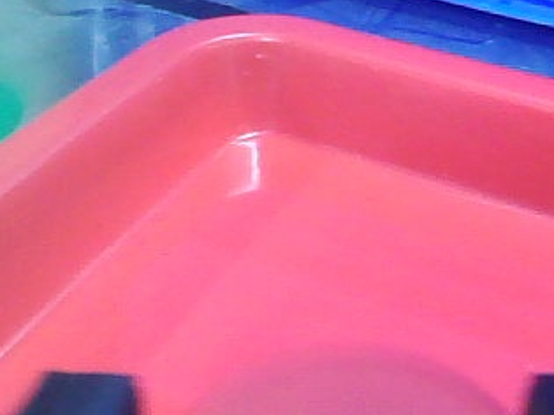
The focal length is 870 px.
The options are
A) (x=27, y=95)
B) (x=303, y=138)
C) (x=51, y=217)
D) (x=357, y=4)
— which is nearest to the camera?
(x=51, y=217)

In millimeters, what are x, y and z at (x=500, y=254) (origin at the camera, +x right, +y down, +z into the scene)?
(57, 12, 219)

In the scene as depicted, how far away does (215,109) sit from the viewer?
0.831 ft

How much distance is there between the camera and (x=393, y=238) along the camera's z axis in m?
0.23

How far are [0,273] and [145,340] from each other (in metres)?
0.04

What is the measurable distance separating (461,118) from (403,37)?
3.62 inches

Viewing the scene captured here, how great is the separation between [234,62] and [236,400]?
0.17 meters

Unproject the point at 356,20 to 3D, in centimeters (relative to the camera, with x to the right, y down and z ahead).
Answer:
(3.0, -7.1, 32.7)

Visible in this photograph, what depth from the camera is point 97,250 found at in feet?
0.73

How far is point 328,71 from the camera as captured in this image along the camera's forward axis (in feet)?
0.81

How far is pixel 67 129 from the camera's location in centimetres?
21.8

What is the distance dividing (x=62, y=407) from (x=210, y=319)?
104 mm

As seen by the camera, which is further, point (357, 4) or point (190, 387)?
point (357, 4)

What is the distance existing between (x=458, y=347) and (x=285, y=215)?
0.205 feet

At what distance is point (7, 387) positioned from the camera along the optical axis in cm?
19.1

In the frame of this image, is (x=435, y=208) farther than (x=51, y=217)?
Yes

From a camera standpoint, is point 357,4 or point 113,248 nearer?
point 113,248

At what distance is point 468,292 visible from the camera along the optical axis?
0.21 meters

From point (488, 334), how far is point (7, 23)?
21.9 cm

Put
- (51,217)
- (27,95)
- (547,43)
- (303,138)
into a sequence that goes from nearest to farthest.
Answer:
1. (51,217)
2. (303,138)
3. (27,95)
4. (547,43)

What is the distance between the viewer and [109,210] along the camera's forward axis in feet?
0.74

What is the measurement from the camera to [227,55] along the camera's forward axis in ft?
0.83

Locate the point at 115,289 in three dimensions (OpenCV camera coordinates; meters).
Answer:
(-0.039, 0.020, 0.214)
